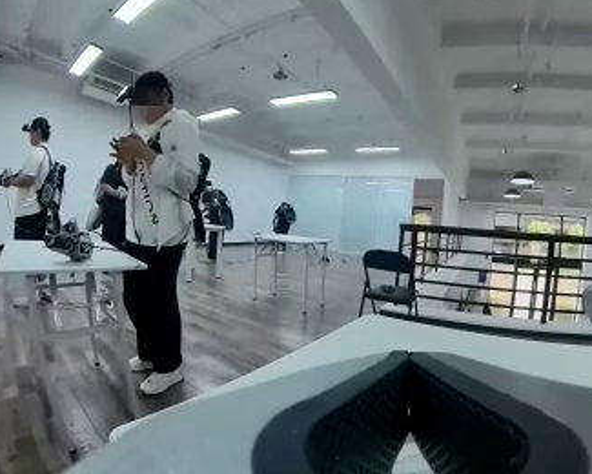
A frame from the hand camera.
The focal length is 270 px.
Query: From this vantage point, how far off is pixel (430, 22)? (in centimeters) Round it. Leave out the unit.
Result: 229
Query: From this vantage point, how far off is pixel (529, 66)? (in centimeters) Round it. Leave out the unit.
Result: 255
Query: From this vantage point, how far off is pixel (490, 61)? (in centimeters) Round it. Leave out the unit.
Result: 281
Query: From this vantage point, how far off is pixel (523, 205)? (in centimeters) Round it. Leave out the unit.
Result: 435
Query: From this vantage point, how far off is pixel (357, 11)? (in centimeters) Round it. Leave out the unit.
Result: 129
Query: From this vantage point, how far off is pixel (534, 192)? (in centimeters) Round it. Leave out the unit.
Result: 416
